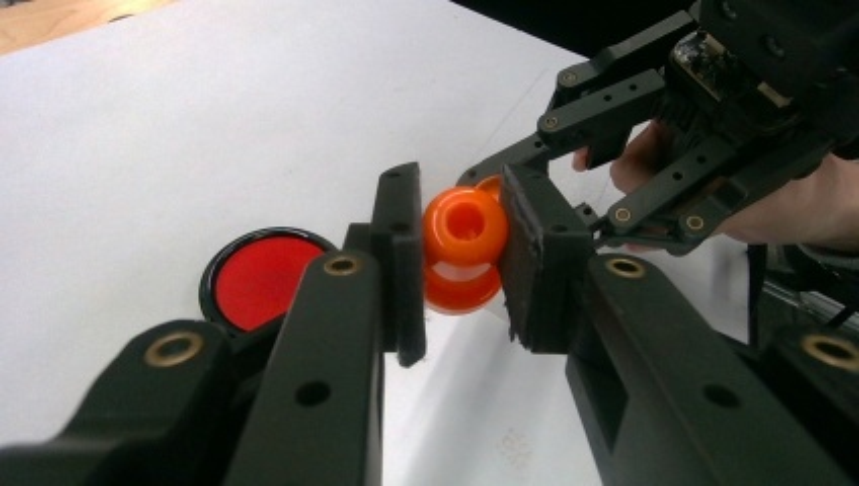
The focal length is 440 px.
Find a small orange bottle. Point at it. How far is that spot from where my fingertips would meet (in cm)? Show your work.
Where the fingertips would meet: pixel (449, 224), depth ≈ 10.8 cm
Small orange bottle: pixel (462, 217), depth ≈ 9.9 cm
Ahead = object depth - fingertip depth = 9.9 - 10.8 = -0.9 cm
Right of the fingertips ≈ 0.3 cm
Down from the fingertips ≈ -0.1 cm
Straight-line distance = √(ahead² + right² + down²) = √((-0.9)² + 0.3² + (-0.1)²) = 1.0 cm
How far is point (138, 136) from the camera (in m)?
0.265
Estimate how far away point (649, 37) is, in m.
0.171
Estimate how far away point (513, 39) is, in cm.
45.3
